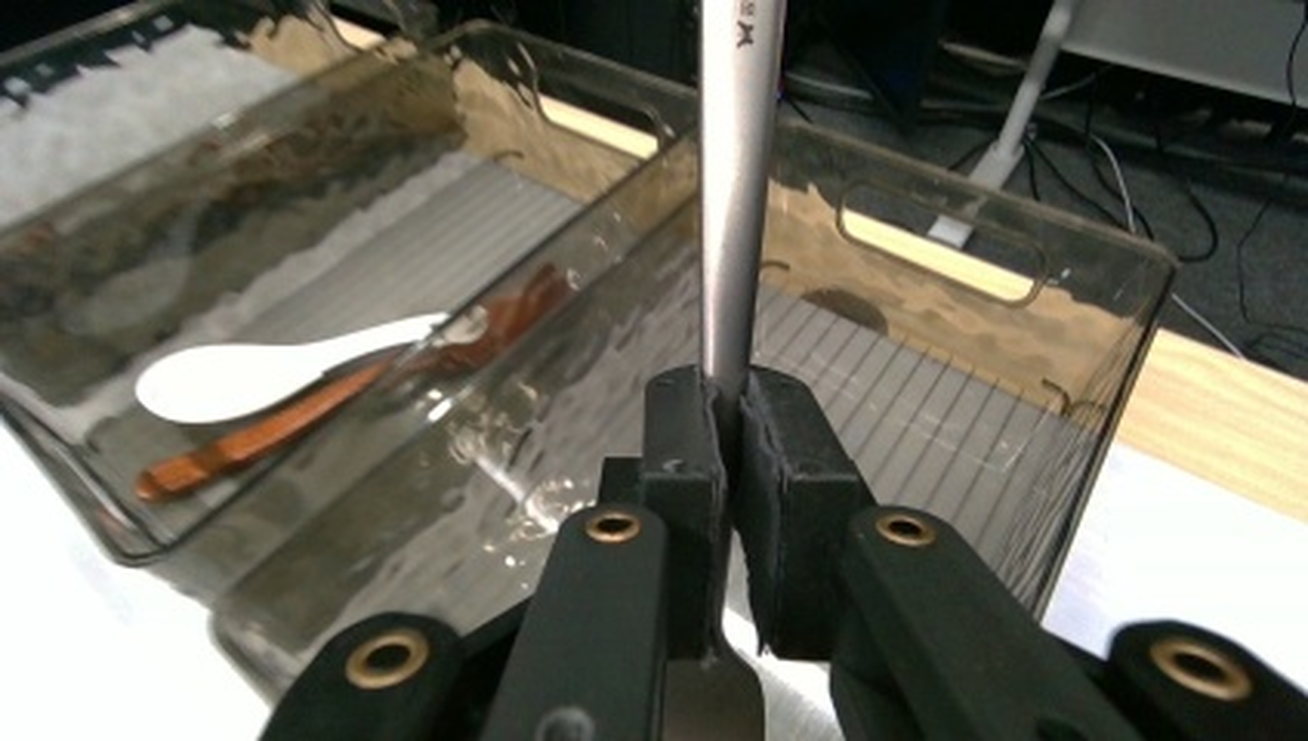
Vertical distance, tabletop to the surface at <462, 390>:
5.5 centimetres
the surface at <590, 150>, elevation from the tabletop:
4.1 centimetres
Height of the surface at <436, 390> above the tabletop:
6.1 centimetres
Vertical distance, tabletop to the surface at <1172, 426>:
0.0 centimetres
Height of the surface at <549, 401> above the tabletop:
4.2 centimetres
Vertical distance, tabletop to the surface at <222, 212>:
5.1 centimetres
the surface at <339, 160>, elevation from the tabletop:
4.7 centimetres
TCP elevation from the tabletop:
13.5 centimetres
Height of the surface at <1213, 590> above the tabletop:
0.0 centimetres
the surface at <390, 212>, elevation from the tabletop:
1.6 centimetres
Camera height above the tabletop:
22.3 centimetres
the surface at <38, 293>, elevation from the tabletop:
5.5 centimetres
